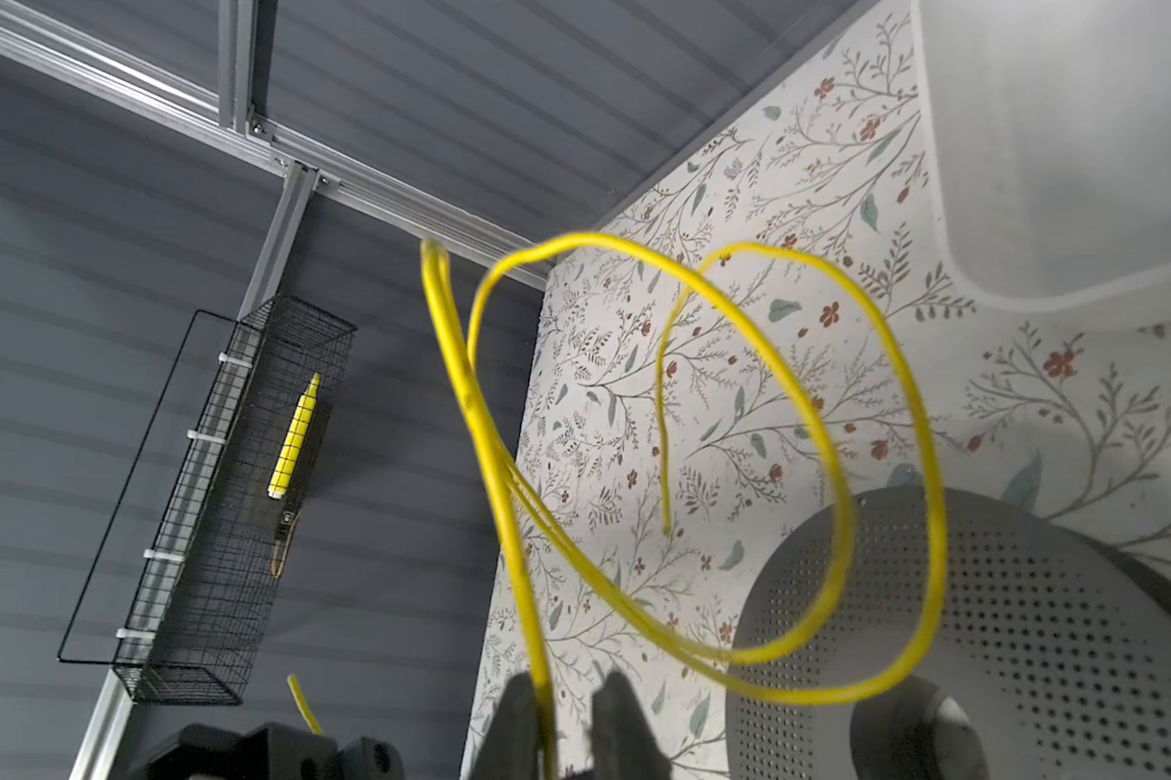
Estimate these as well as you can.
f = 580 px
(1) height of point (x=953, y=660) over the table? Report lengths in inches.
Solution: 2.6 in
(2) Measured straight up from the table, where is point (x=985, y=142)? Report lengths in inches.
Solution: 0.9 in
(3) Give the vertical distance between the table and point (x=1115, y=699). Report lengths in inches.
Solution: 2.7 in
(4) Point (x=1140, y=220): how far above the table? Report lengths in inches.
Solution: 0.0 in
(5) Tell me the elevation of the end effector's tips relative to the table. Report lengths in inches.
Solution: 10.4 in
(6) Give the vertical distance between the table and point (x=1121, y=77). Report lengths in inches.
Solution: 0.0 in
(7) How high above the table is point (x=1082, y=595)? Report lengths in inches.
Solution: 2.6 in
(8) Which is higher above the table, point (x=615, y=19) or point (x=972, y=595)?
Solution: point (x=615, y=19)
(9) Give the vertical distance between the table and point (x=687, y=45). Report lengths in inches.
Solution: 2.6 in
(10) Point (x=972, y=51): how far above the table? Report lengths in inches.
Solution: 1.1 in
